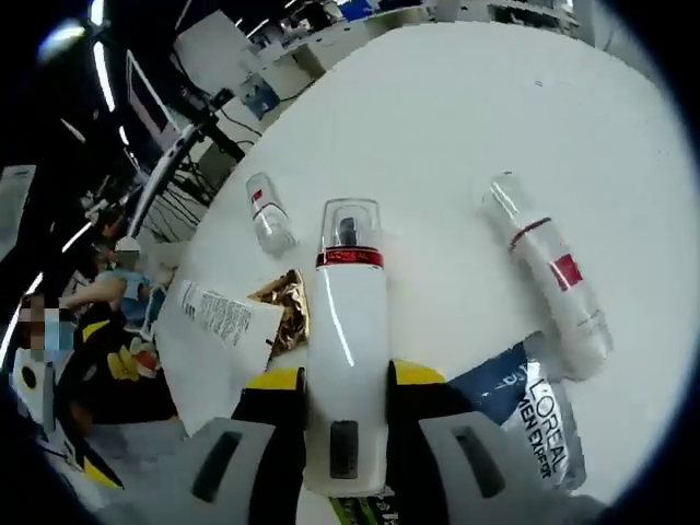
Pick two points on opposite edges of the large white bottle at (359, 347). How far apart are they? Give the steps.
Actual size ≈ 3.7 cm
Edge pixels: (310, 346), (389, 349)
Size in pixels = sqrt((389 - 310)^2 + (349 - 346)^2) = 79 px
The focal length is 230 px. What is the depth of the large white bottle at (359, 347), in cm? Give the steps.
Depth = focal length * actual size / size in pixels = 230 * 3.7 / 79 = 10.8 cm
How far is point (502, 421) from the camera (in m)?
0.076
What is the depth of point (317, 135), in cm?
28.3
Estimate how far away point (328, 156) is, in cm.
24.4
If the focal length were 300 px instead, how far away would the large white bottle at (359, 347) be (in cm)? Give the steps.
Depth = focal length * actual size / size in pixels = 300 * 3.7 / 79 = 14.1 cm
